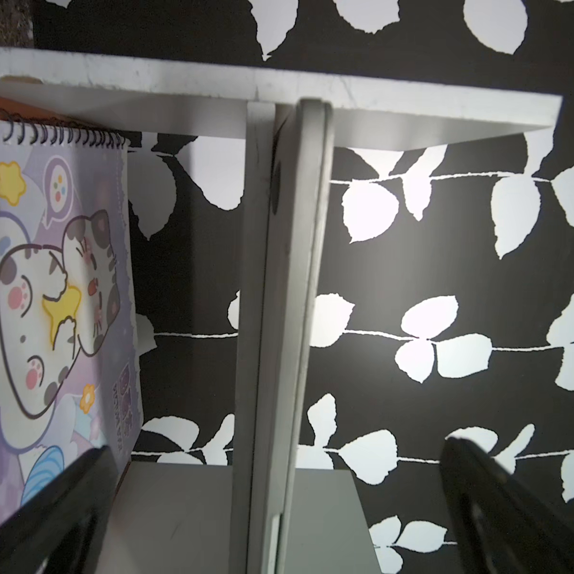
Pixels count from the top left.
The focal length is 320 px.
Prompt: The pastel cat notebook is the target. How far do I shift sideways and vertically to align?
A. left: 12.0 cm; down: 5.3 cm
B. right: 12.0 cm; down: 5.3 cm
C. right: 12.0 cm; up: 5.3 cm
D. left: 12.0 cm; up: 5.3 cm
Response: D

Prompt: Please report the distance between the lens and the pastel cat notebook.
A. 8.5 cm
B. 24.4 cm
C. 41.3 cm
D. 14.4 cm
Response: D

